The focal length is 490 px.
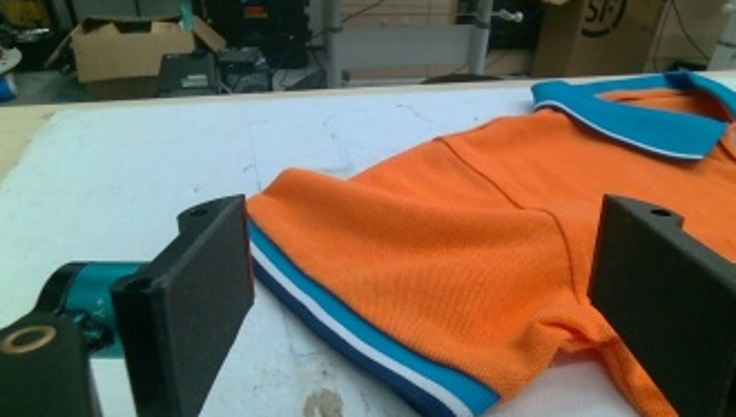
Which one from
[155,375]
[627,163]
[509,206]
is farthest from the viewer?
[627,163]

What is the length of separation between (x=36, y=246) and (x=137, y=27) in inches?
98.41

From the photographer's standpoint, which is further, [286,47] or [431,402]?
[286,47]

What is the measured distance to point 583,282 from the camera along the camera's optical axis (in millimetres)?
194

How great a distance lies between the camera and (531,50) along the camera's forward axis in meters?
2.869

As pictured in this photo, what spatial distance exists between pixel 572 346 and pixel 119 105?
1.101 ft

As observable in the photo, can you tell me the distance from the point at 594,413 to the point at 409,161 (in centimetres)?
16.9

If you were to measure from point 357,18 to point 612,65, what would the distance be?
155.1 centimetres

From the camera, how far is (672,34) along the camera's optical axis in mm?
2656

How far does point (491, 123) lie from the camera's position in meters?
0.325

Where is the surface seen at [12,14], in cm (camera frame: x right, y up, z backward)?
(-178.6, 97.5, -248.6)

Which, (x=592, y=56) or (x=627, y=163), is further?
(x=592, y=56)

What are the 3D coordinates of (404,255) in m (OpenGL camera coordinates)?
(0.016, -0.020, -0.205)

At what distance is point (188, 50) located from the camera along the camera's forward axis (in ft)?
7.638

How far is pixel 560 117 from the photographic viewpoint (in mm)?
333

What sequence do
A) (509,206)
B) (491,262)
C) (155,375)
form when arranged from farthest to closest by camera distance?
(509,206) → (491,262) → (155,375)

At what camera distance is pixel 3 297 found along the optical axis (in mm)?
185

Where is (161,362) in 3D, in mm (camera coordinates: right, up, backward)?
(-30, -22, -70)

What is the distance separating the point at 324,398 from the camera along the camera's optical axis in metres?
0.151

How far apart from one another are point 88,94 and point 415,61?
4.864ft

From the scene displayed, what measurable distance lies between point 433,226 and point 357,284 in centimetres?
4.7

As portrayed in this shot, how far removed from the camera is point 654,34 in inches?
104.24

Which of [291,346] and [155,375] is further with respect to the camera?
[291,346]
